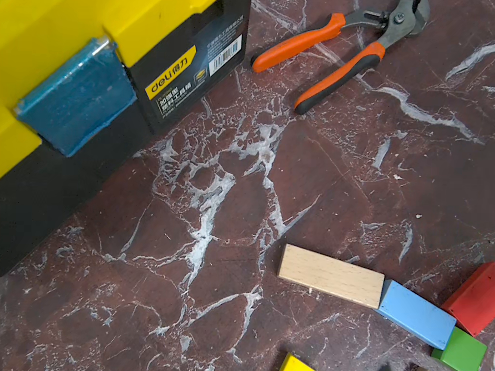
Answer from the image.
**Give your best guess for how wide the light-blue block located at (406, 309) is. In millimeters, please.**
roughly 30 mm

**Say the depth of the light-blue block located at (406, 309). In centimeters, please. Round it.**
roughly 28 cm

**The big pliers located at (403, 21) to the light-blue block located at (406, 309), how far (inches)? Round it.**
roughly 11 in

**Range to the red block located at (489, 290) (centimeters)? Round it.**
roughly 28 cm

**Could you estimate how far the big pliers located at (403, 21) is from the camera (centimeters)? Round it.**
roughly 34 cm

